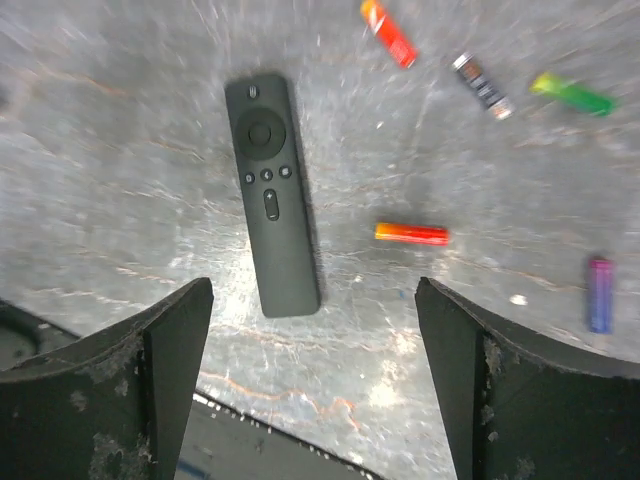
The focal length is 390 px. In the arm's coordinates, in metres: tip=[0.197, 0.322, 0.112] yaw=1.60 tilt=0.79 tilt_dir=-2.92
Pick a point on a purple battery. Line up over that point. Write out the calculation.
Purple battery: pixel (601, 267)
Where the gripper would land: (343, 251)
Error right in the picture: about 0.148 m
Error up in the picture: about -0.005 m
Picture right, in the arm's axes = (cos(yaw), sin(yaw)) = (cos(1.60), sin(1.60)) = (-0.029, 1.000)
Picture up, in the arm's axes = (-sin(yaw), cos(yaw)) = (-1.000, -0.029)
Move = error right * picture right + error up * picture up = 0.148 * (-0.029, 1.000) + (-0.005) * (-1.000, -0.029) = (0.001, 0.148) m
New position = tip + move = (0.197, 0.322) + (0.001, 0.148) = (0.198, 0.470) m
Length of the move = sqrt(0.001^2 + 0.148^2) = 0.148 m
Lined up before moving (within 0.02 m)? 0.148 >= 0.02, so no
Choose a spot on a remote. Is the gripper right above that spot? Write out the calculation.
Remote: pixel (261, 115)
Where the gripper would land: (343, 251)
Error right in the picture: about -0.048 m
Error up in the picture: about 0.083 m
Picture right, in the arm's axes = (cos(yaw), sin(yaw)) = (cos(1.60), sin(1.60)) = (-0.029, 1.000)
Picture up, in the arm's axes = (-sin(yaw), cos(yaw)) = (-1.000, -0.029)
Move = error right * picture right + error up * picture up = -0.048 * (-0.029, 1.000) + 0.083 * (-1.000, -0.029) = (-0.082, -0.050) m
New position = tip + move = (0.197, 0.322) + (-0.082, -0.050) = (0.115, 0.272) m
Length of the move = sqrt((-0.082)^2 + (-0.050)^2) = 0.096 m
Lined up (within 0.02 m)? 0.096 >= 0.02, so no
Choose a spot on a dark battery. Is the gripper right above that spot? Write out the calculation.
Dark battery: pixel (470, 70)
Where the gripper would land: (343, 251)
Error right in the picture: about 0.072 m
Error up in the picture: about 0.104 m
Picture right, in the arm's axes = (cos(yaw), sin(yaw)) = (cos(1.60), sin(1.60)) = (-0.029, 1.000)
Picture up, in the arm's axes = (-sin(yaw), cos(yaw)) = (-1.000, -0.029)
Move = error right * picture right + error up * picture up = 0.072 * (-0.029, 1.000) + 0.104 * (-1.000, -0.029) = (-0.106, 0.069) m
New position = tip + move = (0.197, 0.322) + (-0.106, 0.069) = (0.091, 0.391) m
Length of the move = sqrt((-0.106)^2 + 0.069^2) = 0.126 m
Lined up (within 0.02 m)? 0.126 >= 0.02, so no
